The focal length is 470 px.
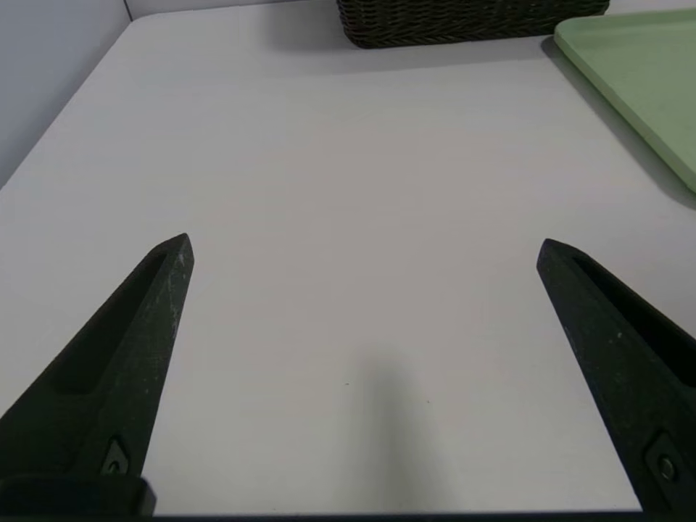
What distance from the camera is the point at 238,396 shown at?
19.3 cm

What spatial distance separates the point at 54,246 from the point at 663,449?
0.295 meters

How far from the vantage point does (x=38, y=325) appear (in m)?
0.225

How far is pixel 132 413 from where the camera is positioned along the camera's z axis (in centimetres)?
8.0

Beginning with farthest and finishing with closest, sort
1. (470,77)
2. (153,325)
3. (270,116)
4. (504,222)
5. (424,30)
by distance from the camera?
1. (424,30)
2. (470,77)
3. (270,116)
4. (504,222)
5. (153,325)

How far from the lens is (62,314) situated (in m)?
0.229

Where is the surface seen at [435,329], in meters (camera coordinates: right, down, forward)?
(0.039, 0.031, 0.212)

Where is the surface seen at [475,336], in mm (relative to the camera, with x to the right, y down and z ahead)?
(56, 33, 209)

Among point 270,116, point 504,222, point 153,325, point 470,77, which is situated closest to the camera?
point 153,325

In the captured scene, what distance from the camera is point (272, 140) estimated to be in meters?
0.335

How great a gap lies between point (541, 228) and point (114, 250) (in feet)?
0.780

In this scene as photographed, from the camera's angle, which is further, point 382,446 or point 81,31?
point 81,31

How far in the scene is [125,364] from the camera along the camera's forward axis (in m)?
0.077

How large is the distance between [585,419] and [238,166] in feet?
0.806

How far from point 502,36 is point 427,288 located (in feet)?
1.049

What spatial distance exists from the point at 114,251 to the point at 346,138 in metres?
0.169

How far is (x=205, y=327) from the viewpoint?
0.220 meters

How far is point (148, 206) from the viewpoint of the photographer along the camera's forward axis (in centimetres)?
28.8

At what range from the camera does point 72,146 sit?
345mm

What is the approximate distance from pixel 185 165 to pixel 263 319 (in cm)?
15.3

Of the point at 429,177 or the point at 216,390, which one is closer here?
the point at 216,390

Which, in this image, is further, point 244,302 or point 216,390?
point 244,302

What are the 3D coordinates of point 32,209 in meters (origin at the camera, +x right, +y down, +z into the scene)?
(-0.204, -0.034, 0.293)
